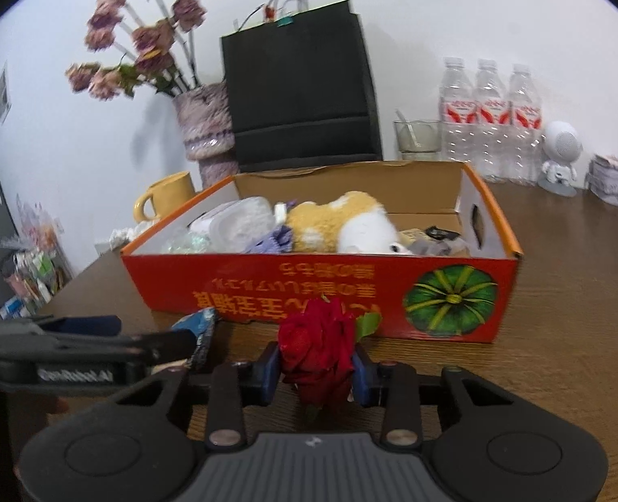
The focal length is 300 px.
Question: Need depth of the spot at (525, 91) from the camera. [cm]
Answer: 36.5

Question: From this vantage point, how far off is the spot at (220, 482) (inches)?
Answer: 1.5

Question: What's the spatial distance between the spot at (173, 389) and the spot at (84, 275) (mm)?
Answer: 518

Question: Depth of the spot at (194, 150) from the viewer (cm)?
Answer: 56.1

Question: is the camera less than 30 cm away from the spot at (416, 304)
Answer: yes

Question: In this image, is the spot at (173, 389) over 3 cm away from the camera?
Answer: yes

